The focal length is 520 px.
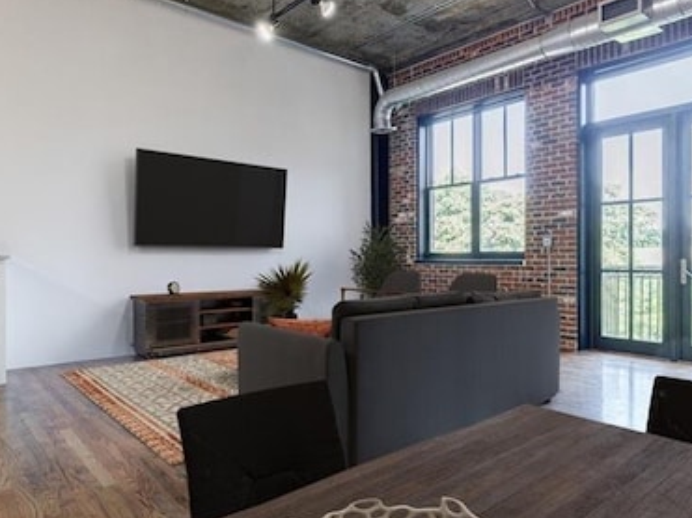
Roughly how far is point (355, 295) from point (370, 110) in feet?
8.71

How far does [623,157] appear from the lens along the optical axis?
506cm

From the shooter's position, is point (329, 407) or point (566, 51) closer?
point (329, 407)

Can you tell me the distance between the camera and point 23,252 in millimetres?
5063

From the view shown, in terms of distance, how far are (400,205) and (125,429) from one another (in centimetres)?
493

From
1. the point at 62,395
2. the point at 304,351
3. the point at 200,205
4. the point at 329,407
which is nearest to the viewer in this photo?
the point at 329,407

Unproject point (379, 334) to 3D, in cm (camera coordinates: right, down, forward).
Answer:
(18, 36, 252)

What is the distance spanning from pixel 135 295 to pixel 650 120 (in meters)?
5.42

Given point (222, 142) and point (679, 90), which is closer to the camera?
point (679, 90)

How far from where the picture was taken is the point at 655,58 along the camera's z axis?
15.7 ft

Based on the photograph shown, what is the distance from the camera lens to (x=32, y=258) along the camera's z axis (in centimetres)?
511

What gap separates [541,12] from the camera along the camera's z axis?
546 cm

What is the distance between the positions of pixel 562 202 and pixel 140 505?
4755 millimetres

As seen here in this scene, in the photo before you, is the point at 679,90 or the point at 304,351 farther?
the point at 679,90

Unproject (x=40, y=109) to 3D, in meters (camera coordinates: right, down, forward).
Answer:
(-2.71, -1.35, 5.11)

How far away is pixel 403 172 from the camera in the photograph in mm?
7328

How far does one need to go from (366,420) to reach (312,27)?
5079 mm

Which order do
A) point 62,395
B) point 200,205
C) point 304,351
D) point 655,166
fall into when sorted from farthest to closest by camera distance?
1. point 200,205
2. point 655,166
3. point 62,395
4. point 304,351

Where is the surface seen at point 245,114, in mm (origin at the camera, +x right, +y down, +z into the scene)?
(-1138, -1699, 6374)

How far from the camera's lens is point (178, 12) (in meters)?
5.83

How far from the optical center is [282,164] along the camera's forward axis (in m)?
6.71

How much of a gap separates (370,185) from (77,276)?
12.8 ft

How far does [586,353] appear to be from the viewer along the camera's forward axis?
5111 mm
